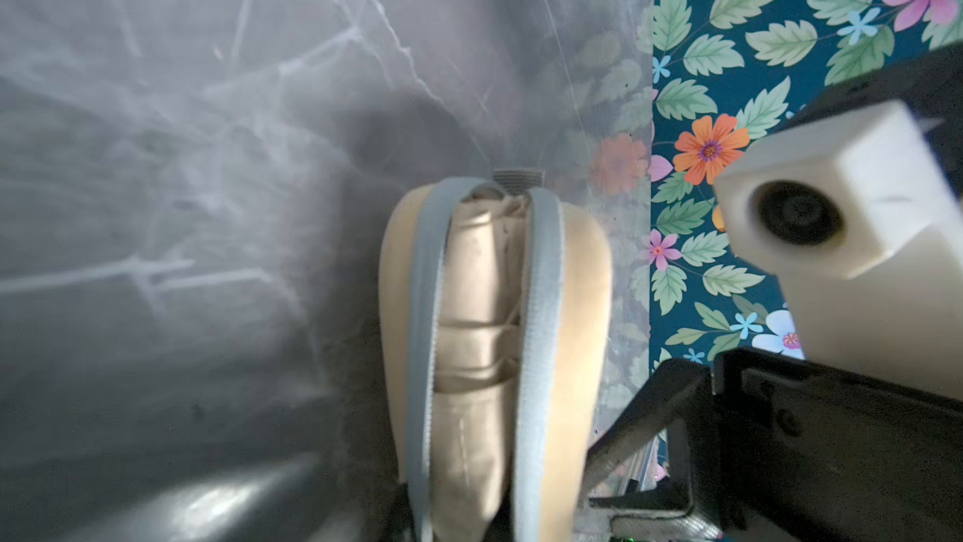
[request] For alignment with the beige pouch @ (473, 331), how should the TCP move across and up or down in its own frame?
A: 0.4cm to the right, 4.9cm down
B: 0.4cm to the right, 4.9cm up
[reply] B
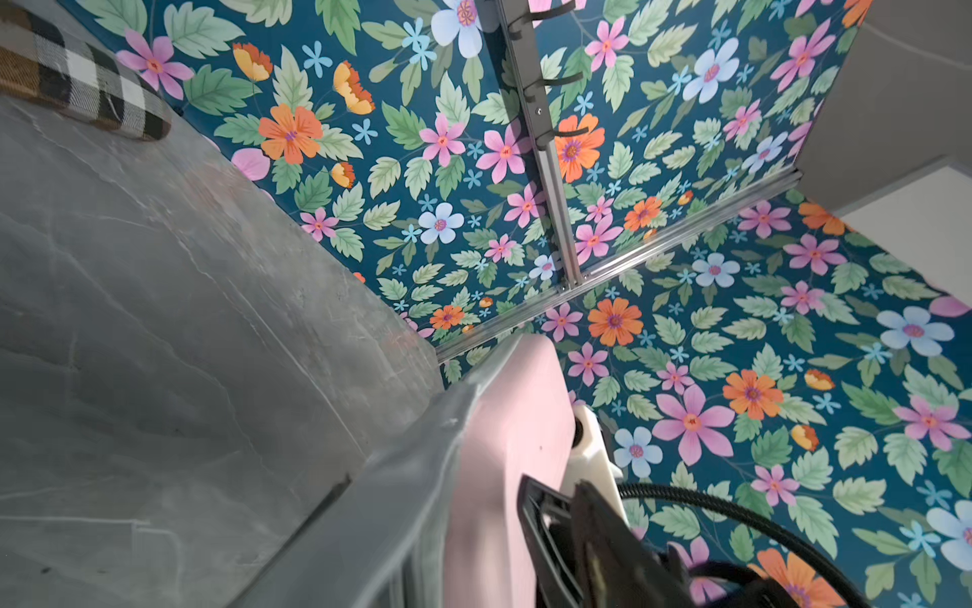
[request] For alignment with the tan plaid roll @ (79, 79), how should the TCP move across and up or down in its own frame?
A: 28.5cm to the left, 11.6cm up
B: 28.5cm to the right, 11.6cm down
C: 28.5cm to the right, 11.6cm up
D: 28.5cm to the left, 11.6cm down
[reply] A
